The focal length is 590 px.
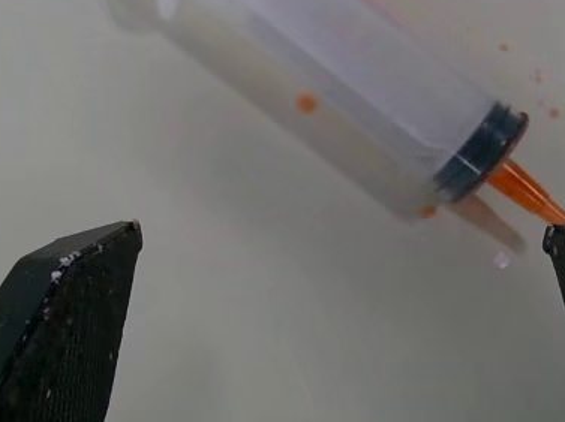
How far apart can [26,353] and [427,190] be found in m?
0.137

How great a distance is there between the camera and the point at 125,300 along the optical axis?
0.098 metres

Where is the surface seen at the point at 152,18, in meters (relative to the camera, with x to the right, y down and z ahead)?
(-0.039, -0.058, 0.176)

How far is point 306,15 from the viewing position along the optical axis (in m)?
0.170

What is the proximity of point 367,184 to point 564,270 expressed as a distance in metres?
0.080

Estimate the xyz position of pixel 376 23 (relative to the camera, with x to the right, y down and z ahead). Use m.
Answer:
(0.028, -0.055, 0.171)

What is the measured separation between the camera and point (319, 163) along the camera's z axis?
0.173 metres

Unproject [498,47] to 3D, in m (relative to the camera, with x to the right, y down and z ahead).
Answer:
(0.070, -0.054, 0.190)

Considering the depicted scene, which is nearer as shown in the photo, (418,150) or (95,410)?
(95,410)

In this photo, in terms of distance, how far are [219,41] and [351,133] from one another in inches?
1.92

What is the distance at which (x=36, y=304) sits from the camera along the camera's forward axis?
0.219 ft

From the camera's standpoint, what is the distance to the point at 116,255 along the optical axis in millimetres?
90

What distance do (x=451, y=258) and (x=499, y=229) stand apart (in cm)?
1.9

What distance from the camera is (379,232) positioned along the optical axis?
170 mm

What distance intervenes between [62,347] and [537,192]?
14.6 centimetres

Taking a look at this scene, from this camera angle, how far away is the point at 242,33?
0.178 metres

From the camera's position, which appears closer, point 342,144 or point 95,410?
point 95,410

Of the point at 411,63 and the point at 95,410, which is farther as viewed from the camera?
the point at 411,63

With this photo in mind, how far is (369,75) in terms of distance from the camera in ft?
0.555

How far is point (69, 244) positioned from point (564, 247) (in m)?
0.079

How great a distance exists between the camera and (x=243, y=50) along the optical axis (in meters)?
0.178
